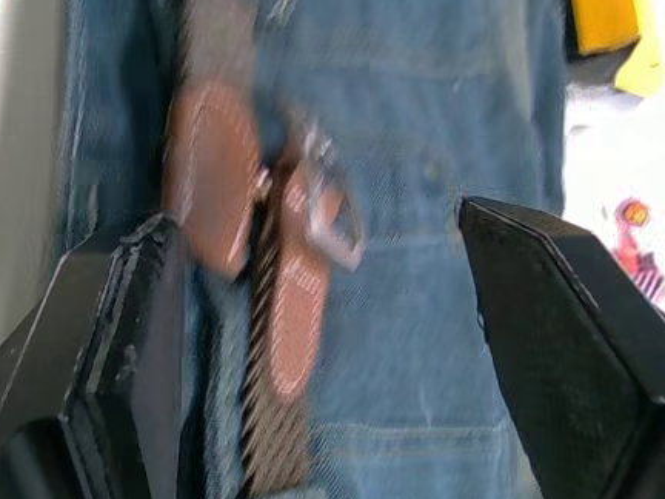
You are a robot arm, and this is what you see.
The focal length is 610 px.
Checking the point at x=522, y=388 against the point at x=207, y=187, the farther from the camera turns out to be the point at x=207, y=187.
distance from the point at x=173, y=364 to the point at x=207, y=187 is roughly 2 inches
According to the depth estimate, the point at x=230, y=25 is 5 inches from the camera.
